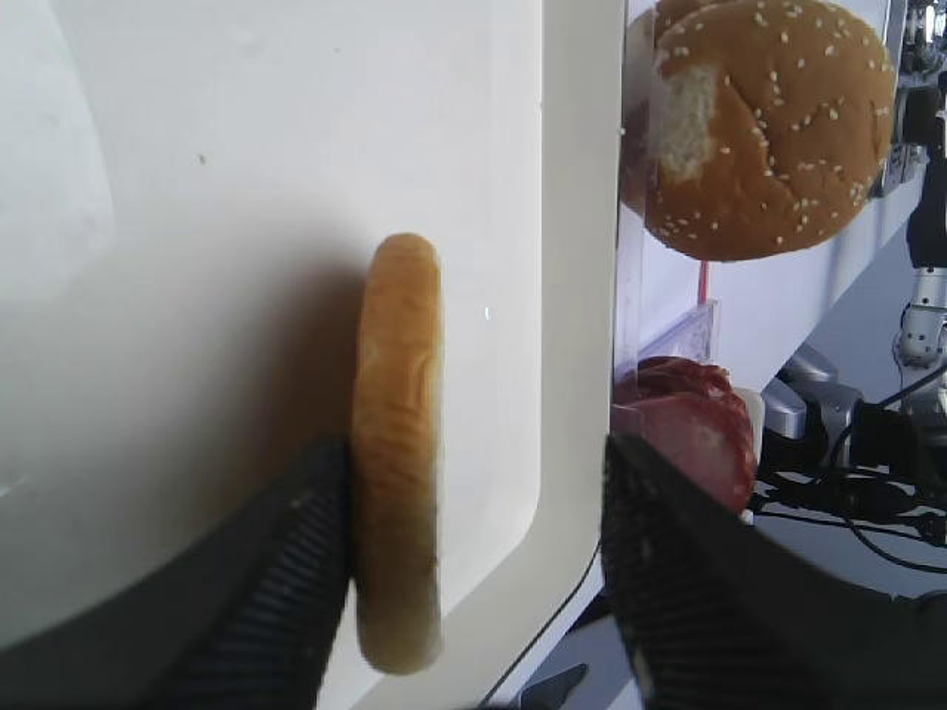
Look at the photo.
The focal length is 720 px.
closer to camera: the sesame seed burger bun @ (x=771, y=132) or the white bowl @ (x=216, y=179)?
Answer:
the white bowl
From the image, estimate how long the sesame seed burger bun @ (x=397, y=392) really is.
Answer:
3.0 inches
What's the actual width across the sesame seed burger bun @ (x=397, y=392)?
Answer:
0.6 inches
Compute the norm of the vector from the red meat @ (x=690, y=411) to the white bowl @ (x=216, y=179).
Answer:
7.4 inches
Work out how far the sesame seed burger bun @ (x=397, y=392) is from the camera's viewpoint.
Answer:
4.6 inches
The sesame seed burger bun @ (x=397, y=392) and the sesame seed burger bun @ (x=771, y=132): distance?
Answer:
6.4 inches
